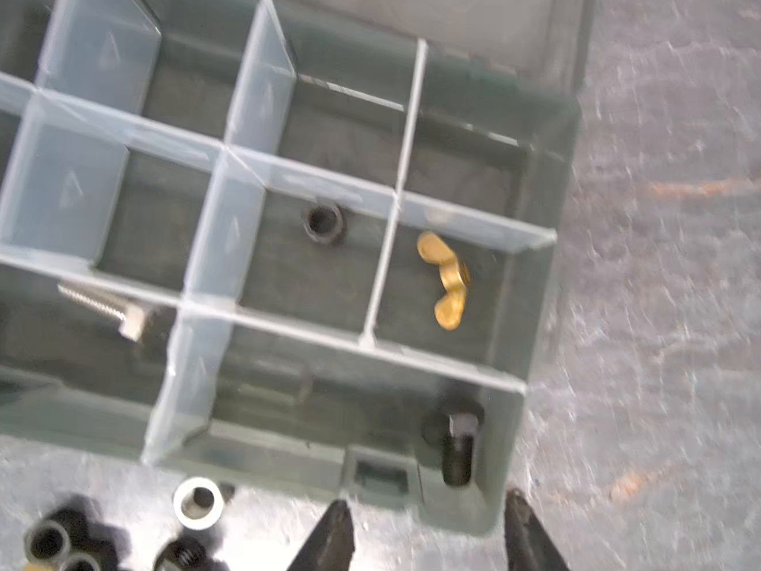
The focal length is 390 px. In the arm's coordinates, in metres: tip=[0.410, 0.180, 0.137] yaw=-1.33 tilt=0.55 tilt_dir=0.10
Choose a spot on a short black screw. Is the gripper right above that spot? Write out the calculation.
Short black screw: at (459, 447)
Where the gripper would land: (406, 422)
Error right in the image ≈ 0.026 m
Error up in the image ≈ -0.007 m
Image right, in the arm's axes = (cos(yaw), sin(yaw)) = (cos(-1.33), sin(-1.33)) = (0.238, -0.971)
Image up, in the arm's axes = (-sin(yaw), cos(yaw)) = (0.971, 0.238)
Move = error right × image right + error up × image up = 0.026 × (0.238, -0.971) + (-0.007) × (0.971, 0.238) = (-0.001, -0.027) m
Goal = tip + move = (0.410, 0.180) + (-0.001, -0.027) = (0.409, 0.153) m
Distance to move = √((-0.001)² + (-0.027)²) = 0.027 m
Lined up (within 0.02 m)? 0.027 ≥ 0.02, so no
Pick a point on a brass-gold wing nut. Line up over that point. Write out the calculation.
Brass-gold wing nut: at (454, 277)
Where the gripper would land: (406, 422)
Error right in the image ≈ 0.023 m
Error up in the image ≈ 0.074 m
Image right, in the arm's axes = (cos(yaw), sin(yaw)) = (cos(-1.33), sin(-1.33)) = (0.238, -0.971)
Image up, in the arm's axes = (-sin(yaw), cos(yaw)) = (0.971, 0.238)
Move = error right × image right + error up × image up = 0.023 × (0.238, -0.971) + 0.074 × (0.971, 0.238) = (0.077, -0.005) m
Goal = tip + move = (0.410, 0.180) + (0.077, -0.005) = (0.487, 0.175) m
Distance to move = √(0.077² + (-0.005)²) = 0.077 m
Lined up to begin with (within 0.02 m)? 0.077 ≥ 0.02, so no
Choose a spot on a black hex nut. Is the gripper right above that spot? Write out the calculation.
Black hex nut: at (322, 223)
Where the gripper would land: (406, 422)
Error right in the image ≈ -0.047 m
Error up in the image ≈ 0.101 m
Image right, in the arm's axes = (cos(yaw), sin(yaw)) = (cos(-1.33), sin(-1.33)) = (0.238, -0.971)
Image up, in the arm's axes = (-sin(yaw), cos(yaw)) = (0.971, 0.238)
Move = error right × image right + error up × image up = -0.047 × (0.238, -0.971) + 0.101 × (0.971, 0.238) = (0.087, 0.070) m
Goal = tip + move = (0.410, 0.180) + (0.087, 0.070) = (0.497, 0.250) m
Distance to move = √(0.087² + 0.070²) = 0.112 m
Lined up (within 0.02 m)? 0.112 ≥ 0.02, so no
